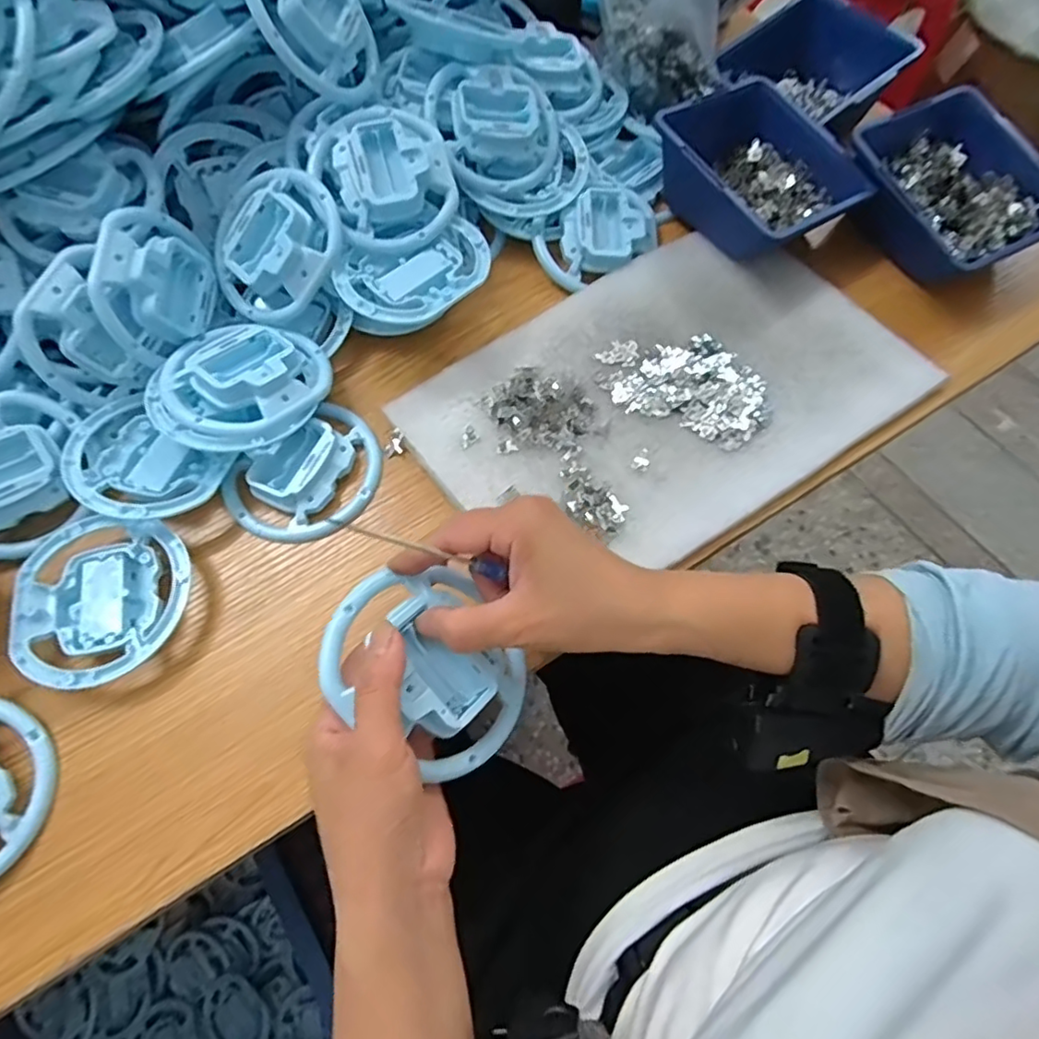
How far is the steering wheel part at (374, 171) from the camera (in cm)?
43.1
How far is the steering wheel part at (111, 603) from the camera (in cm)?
36.7
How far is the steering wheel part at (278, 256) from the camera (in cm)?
42.6
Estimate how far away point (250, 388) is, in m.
0.385
